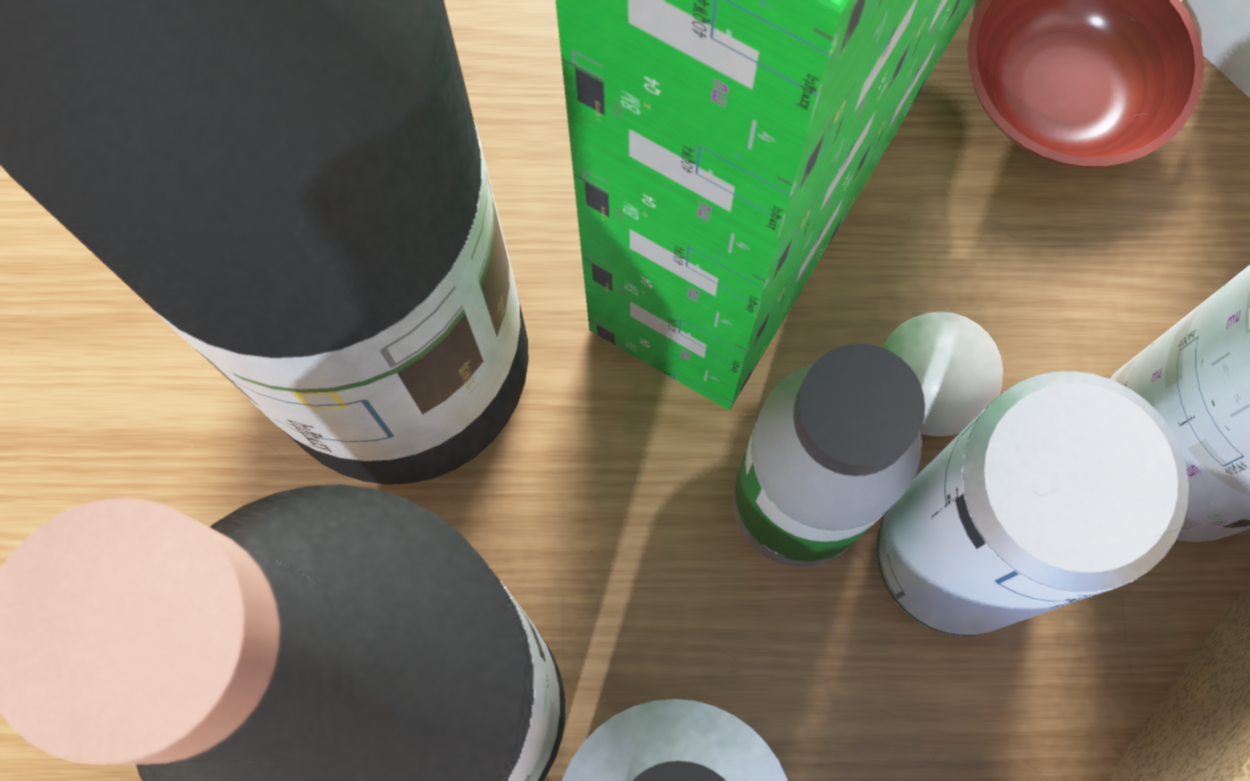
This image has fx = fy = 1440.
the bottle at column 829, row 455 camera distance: 34 centimeters
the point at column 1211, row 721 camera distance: 40 centimeters
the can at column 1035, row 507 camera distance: 34 centimeters
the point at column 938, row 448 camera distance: 48 centimeters
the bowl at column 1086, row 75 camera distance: 50 centimeters
